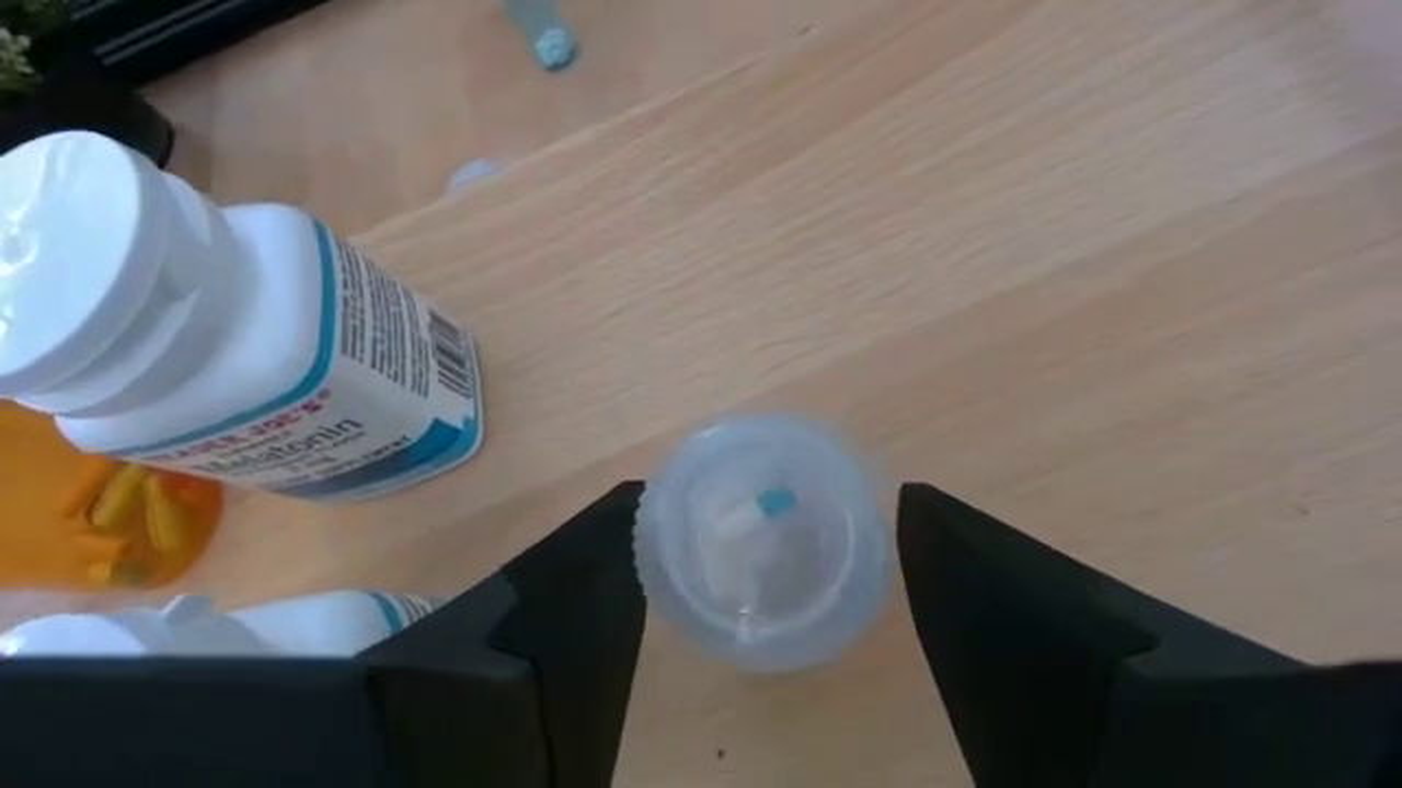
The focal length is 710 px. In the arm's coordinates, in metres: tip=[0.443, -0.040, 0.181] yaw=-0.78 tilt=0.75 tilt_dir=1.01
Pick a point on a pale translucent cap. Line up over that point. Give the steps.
Pale translucent cap: at (763, 543)
Where the gripper would land: (772, 524)
Gap right in the picture ≈ 0.001 m
Gap up in the picture ≈ -0.006 m
Picture right, in the arm's axes = (cos(yaw), sin(yaw)) = (cos(-0.78), sin(-0.78)) = (0.711, -0.703)
Picture up, in the arm's axes = (-sin(yaw), cos(yaw)) = (0.703, 0.711)
Move = gap right * picture right + gap up * picture up = 0.001 * (0.711, -0.703) + (-0.006) * (0.703, 0.711) = (-0.004, -0.005) m
Target = tip + move = (0.443, -0.040) + (-0.004, -0.005) = (0.439, -0.045) m
Length of the move = sqrt((-0.004)^2 + (-0.005)^2) = 0.006 m
Lined up already (within 0.02 m)? 0.006 < 0.02, so yes
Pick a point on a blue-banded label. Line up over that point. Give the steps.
Blue-banded label: at (377, 399)
Where the gripper would land: (772, 524)
Gap right in the picture ≈ -0.071 m
Gap up in the picture ≈ 0.027 m
Picture right, in the arm's axes = (cos(yaw), sin(yaw)) = (cos(-0.78), sin(-0.78)) = (0.711, -0.703)
Picture up, in the arm's axes = (-sin(yaw), cos(yaw)) = (0.703, 0.711)
Move = gap right * picture right + gap up * picture up = -0.071 * (0.711, -0.703) + 0.027 * (0.703, 0.711) = (-0.031, 0.069) m
Target = tip + move = (0.443, -0.040) + (-0.031, 0.069) = (0.412, 0.029) m
Length of the move = sqrt((-0.031)^2 + 0.069^2) = 0.076 m
Lined up already (within 0.02 m)? 0.076 >= 0.02, so no
